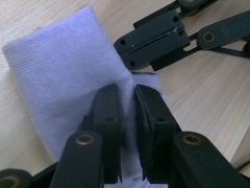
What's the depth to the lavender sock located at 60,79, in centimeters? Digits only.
7.5

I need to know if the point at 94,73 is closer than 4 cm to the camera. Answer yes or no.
No

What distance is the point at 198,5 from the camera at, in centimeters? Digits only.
10.8

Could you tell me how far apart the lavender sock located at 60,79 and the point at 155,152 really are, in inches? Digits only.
1.5

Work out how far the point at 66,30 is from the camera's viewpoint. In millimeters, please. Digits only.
71

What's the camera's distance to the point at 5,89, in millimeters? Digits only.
105

